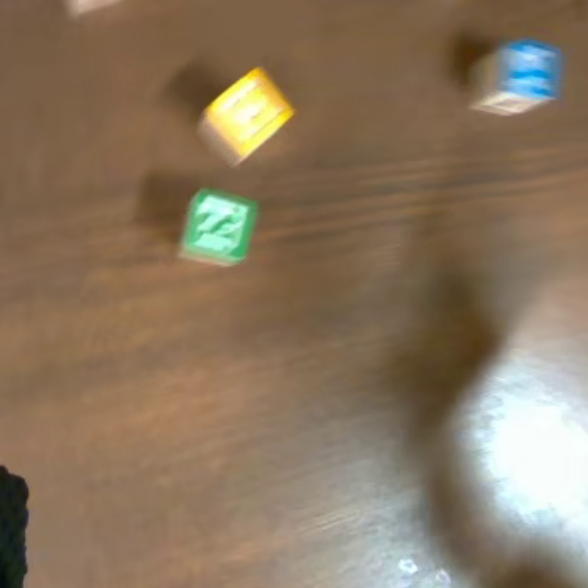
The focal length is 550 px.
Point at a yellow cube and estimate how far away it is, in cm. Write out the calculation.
Position in the image: (250, 109)
Edges: (225, 93), (265, 140)
Size in pixels = sqrt((265 - 225)^2 + (140 - 93)^2) = 62 px
Real size: about 3.2 cm
Distance from the camera = focal length * real size / size in pixels = 550 * 3.2 / 62 = 28.4 cm
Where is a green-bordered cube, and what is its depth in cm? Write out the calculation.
Position in the image: (220, 220)
Edges: (211, 262), (227, 194)
Size in pixels = sqrt((227 - 211)^2 + (262 - 194)^2) = 70 px
Real size: about 3.8 cm
Distance from the camera = focal length * real size / size in pixels = 550 * 3.8 / 70 = 29.9 cm
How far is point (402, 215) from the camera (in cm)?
35.4
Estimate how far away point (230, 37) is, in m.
0.324
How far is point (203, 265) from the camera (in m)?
0.316
